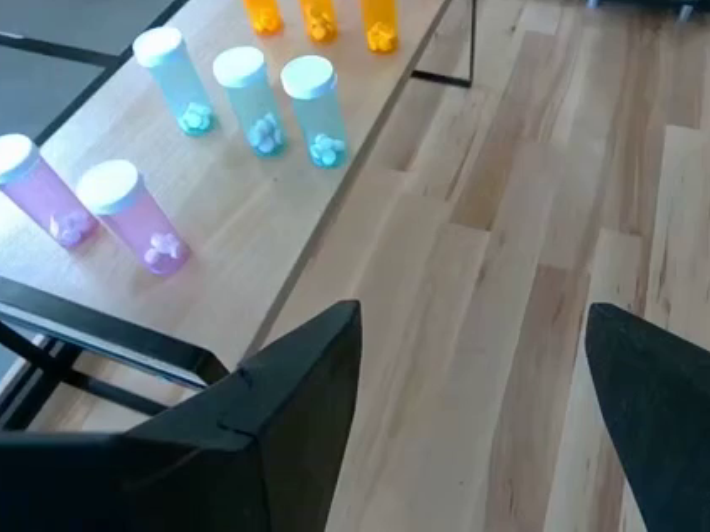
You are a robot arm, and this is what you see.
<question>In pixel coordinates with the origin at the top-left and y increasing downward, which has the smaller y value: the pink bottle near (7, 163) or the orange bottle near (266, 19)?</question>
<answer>The orange bottle</answer>
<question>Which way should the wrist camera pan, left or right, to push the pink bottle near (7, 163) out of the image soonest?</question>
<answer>Right</answer>
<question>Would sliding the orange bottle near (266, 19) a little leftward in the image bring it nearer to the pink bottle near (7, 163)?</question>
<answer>Yes</answer>
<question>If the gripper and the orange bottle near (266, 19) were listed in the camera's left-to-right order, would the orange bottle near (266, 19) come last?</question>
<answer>No</answer>
